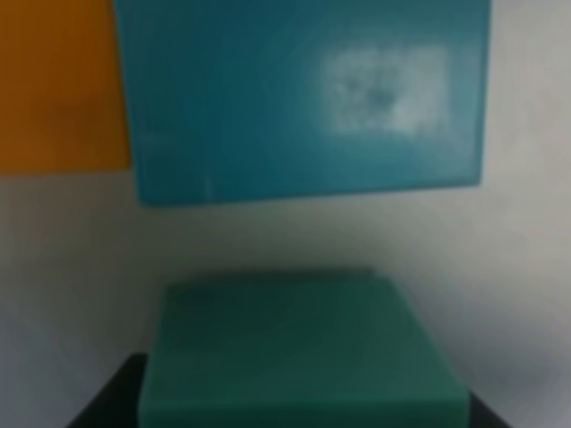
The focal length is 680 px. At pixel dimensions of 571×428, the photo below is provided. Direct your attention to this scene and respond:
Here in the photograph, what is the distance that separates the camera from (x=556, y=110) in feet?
0.45

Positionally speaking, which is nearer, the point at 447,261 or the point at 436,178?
the point at 436,178

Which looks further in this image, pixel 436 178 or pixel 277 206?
pixel 277 206

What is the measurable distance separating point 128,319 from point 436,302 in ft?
0.22

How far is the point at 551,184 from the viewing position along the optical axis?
0.14 m

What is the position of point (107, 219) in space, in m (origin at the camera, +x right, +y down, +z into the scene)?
(-0.036, 0.001, 0.139)

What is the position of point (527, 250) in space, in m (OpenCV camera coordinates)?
(0.051, 0.008, 0.147)

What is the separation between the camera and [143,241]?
0.462 ft

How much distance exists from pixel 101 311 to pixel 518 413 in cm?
9.6

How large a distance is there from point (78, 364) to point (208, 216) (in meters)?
0.04

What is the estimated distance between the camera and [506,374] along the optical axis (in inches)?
6.15

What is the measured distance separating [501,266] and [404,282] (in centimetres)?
2.1

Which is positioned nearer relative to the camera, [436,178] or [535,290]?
[436,178]

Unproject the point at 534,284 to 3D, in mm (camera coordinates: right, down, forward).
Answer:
(53, 15, 149)

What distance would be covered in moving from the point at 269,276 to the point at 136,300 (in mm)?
29

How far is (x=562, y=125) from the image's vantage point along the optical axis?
138 millimetres

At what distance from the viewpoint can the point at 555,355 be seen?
15.5 centimetres

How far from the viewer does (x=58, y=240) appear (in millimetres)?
140

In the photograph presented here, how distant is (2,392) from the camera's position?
150 mm

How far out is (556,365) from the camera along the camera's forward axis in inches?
6.15
